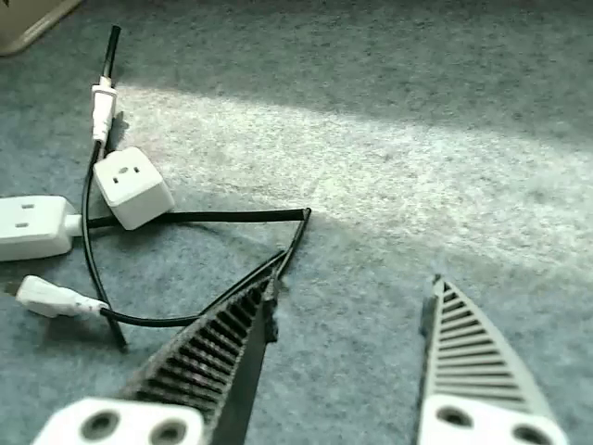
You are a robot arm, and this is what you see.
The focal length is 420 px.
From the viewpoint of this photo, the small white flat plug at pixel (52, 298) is 19.0 centimeters away.
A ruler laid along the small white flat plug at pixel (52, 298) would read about 3.4 centimeters.
